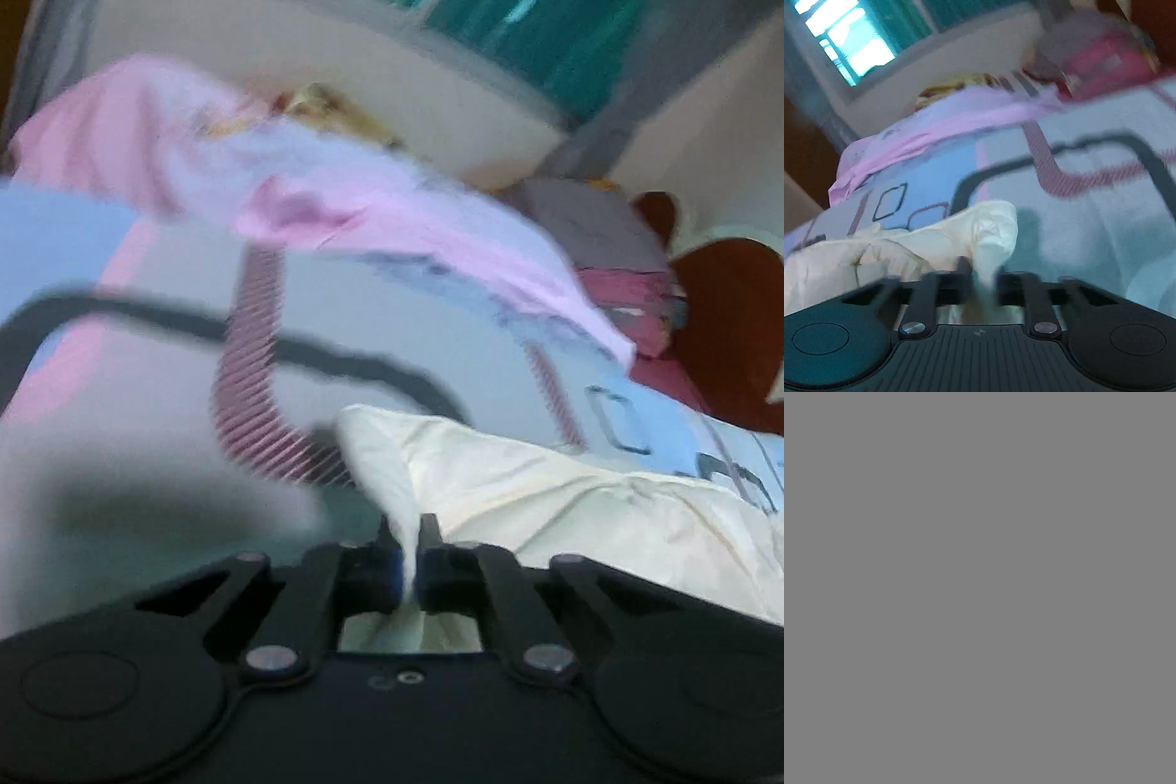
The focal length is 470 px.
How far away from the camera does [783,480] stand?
0.60 m

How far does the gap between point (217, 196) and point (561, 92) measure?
5.025 ft

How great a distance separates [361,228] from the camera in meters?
0.42

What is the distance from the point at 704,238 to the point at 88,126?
1.78m

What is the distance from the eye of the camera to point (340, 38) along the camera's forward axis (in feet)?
3.79

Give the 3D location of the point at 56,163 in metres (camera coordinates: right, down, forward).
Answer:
(-0.503, -0.345, 0.513)

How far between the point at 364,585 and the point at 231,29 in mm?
1559

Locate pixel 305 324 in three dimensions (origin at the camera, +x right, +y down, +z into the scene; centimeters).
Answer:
(-4.8, -3.8, 26.0)

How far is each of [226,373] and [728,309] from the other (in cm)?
159.6

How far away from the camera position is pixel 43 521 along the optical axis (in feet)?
0.41

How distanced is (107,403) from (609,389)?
409 millimetres

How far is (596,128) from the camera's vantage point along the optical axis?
1422 mm

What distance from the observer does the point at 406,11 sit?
1.13 meters

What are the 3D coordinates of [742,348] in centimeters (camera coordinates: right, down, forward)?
(110.4, -15.1, 119.7)

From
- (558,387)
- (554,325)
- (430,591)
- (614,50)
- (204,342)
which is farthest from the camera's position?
(614,50)

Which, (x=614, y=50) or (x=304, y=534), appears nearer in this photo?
(x=304, y=534)

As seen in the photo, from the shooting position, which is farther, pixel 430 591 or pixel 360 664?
pixel 430 591

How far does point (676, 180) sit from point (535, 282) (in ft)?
5.19

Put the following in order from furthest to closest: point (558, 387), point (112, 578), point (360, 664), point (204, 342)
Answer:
point (558, 387)
point (204, 342)
point (112, 578)
point (360, 664)

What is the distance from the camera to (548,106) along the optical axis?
1438 millimetres

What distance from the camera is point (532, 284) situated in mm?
533

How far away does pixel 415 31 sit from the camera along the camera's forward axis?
1.18m
